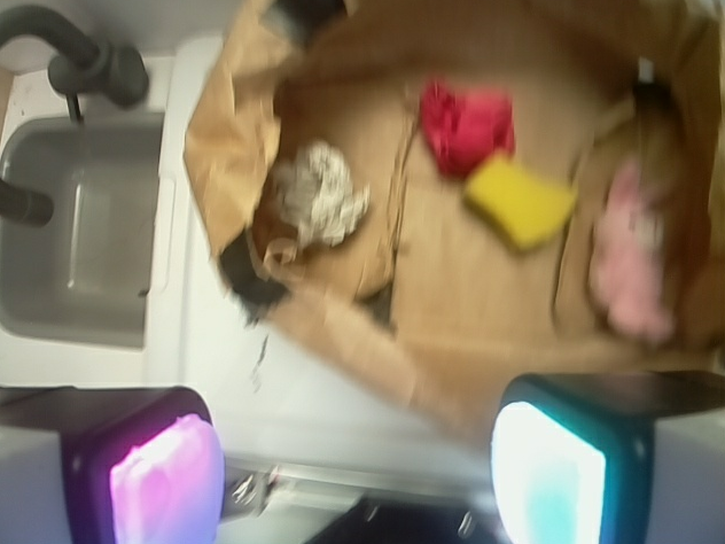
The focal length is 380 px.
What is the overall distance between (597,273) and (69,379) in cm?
38.2

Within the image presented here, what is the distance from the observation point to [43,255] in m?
0.312

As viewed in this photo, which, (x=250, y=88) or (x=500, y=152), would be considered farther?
(x=500, y=152)

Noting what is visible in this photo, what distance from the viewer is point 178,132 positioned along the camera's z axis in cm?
26.0

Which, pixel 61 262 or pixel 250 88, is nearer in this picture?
pixel 250 88

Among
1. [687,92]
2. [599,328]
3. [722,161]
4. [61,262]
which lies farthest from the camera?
[61,262]

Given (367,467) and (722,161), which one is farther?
(367,467)

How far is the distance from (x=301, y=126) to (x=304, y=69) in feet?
0.120

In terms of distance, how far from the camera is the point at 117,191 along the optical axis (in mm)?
330

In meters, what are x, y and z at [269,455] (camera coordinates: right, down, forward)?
(-0.062, 0.123, 0.246)

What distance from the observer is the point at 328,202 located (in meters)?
0.214

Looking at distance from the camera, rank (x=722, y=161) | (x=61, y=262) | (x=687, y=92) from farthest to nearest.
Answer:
(x=61, y=262)
(x=687, y=92)
(x=722, y=161)

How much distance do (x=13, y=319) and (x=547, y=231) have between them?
16.13 inches

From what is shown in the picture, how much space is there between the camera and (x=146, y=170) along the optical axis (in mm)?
321

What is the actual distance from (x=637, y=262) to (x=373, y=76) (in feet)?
0.647

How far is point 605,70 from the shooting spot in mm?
240

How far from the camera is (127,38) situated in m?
0.257

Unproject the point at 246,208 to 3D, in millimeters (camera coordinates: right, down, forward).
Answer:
(-41, -22, 131)

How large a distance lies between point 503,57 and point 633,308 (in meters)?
0.173

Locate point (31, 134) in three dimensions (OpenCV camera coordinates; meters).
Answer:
(-0.290, -0.121, 0.296)

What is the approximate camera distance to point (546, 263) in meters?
0.241

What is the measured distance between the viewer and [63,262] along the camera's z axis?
32.6cm

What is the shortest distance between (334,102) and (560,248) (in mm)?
175
